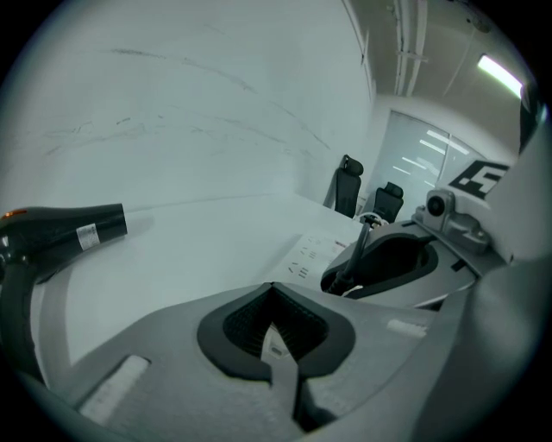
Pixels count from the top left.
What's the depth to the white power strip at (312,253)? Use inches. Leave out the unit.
7.3
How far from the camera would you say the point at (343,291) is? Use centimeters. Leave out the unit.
9.5
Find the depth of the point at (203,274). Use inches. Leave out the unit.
5.3
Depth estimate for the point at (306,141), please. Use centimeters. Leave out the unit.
54.2
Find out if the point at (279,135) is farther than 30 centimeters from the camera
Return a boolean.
True
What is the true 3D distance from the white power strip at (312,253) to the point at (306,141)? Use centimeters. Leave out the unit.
55.5
